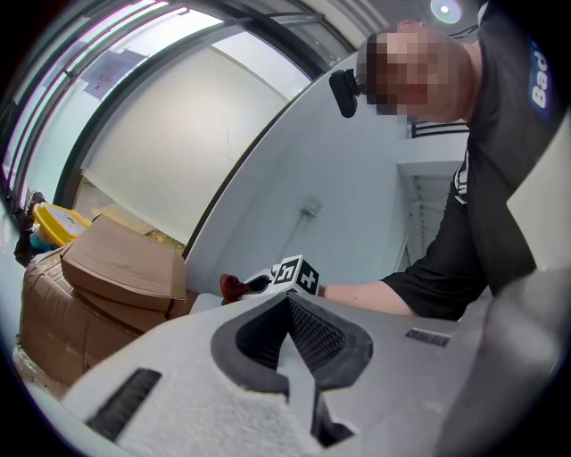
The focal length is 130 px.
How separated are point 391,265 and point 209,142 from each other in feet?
7.59

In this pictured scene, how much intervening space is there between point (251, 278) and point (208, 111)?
0.96 m

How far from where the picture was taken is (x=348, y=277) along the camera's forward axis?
0.93 metres

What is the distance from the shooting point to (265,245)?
1.813 ft

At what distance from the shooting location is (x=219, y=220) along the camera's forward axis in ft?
1.44

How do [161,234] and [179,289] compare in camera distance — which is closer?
[179,289]

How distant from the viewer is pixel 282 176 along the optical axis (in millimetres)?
540

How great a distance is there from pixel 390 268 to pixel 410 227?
3.052 ft

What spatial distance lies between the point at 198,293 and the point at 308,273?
1.462ft

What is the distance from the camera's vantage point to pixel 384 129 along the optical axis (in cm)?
100.3

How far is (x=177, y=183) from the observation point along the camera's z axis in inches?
24.14

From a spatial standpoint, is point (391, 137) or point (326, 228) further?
point (391, 137)

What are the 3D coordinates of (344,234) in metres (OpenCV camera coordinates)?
(0.372, 0.048, 0.817)

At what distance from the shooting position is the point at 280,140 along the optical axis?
50.1cm

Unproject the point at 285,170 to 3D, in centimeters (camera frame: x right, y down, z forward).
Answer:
(-0.2, -23.7, 54.4)

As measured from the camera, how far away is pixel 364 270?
106.1 cm

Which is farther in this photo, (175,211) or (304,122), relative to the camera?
(175,211)
